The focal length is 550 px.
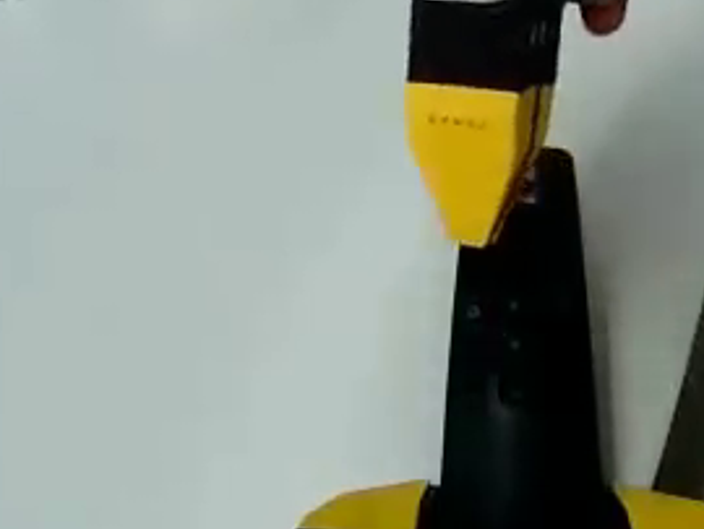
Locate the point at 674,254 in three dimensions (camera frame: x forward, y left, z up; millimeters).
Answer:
(156, -103, 2)

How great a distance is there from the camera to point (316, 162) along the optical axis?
0.750 feet

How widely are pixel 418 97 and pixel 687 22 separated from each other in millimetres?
229

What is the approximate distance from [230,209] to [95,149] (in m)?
0.126

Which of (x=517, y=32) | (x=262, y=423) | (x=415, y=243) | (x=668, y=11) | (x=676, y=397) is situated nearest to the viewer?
(x=517, y=32)

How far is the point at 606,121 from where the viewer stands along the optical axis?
0.667 ft

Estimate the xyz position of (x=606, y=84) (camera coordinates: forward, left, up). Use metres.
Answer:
(0.219, -0.112, 0.082)

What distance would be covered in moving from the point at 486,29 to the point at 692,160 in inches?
5.07

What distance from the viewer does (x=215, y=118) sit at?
27.3cm

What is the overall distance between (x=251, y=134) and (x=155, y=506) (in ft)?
0.552

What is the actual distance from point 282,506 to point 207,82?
0.239m

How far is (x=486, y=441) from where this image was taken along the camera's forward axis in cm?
11.2

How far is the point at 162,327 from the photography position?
194 millimetres

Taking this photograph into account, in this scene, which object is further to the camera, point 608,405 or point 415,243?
point 415,243

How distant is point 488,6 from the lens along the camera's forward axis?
3.89 inches

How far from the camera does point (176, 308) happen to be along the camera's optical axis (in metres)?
0.198

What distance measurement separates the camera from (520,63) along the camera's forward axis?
103 millimetres

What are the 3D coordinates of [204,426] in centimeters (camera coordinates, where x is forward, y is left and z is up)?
(16.5, 4.9, -5.0)

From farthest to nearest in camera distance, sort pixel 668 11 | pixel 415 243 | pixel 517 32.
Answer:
1. pixel 668 11
2. pixel 415 243
3. pixel 517 32

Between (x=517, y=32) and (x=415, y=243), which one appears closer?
(x=517, y=32)

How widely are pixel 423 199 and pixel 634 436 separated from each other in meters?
0.112

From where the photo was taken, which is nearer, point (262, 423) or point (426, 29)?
point (426, 29)

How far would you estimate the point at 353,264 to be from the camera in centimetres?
19.0
